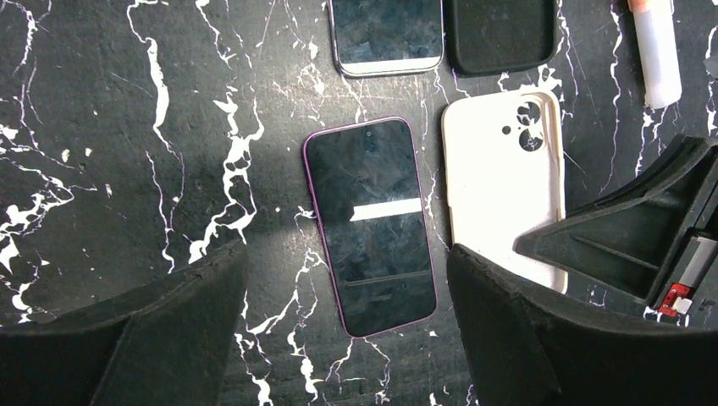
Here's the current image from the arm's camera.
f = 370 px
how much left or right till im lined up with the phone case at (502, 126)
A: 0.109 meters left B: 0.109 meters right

B

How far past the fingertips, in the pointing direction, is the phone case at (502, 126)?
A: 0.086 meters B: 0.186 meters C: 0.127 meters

C

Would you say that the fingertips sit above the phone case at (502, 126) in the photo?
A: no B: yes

A

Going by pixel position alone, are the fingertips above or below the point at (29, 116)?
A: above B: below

B

